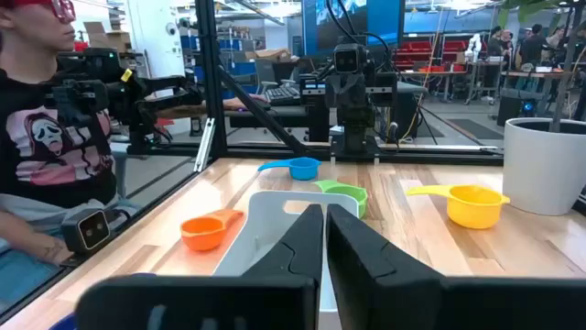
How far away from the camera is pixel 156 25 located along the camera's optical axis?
116.59 inches

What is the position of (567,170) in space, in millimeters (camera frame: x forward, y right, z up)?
(499, 455, -5)

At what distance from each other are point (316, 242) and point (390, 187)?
62.7 centimetres

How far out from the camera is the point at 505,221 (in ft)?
1.721

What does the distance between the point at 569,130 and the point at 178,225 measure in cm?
74.0

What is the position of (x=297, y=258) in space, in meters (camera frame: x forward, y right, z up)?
(0.067, 0.000, -0.020)

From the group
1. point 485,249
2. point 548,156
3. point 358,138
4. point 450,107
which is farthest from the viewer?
point 450,107

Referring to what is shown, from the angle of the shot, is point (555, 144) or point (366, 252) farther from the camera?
point (555, 144)

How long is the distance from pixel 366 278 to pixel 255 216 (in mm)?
413

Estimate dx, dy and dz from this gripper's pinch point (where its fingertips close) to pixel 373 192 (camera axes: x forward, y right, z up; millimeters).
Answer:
(535, 152, -37)

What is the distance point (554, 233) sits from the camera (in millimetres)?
488

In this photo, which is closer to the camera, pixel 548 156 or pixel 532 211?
pixel 548 156

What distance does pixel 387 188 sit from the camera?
66.8 cm

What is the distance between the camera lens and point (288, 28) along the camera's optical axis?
12.708 ft

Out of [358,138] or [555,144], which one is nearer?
[555,144]

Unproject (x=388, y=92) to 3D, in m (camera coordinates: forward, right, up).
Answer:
(0.602, 0.184, 0.151)

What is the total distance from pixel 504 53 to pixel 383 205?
14.874 ft

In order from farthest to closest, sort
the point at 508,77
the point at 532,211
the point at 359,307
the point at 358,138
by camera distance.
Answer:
the point at 508,77, the point at 358,138, the point at 532,211, the point at 359,307

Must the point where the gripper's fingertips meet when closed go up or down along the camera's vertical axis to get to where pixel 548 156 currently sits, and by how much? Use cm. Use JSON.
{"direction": "up", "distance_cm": 3.7}

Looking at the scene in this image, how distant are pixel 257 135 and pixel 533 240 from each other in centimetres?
76.7

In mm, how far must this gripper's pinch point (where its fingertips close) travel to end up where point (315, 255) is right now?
41

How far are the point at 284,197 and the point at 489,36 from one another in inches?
190.01

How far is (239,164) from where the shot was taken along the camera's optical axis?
2.822ft

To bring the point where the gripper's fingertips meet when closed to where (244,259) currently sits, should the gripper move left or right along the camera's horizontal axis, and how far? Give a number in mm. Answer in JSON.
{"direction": "left", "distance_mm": 82}

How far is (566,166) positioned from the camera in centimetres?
49.7

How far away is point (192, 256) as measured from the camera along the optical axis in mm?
469

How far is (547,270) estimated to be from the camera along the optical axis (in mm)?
406
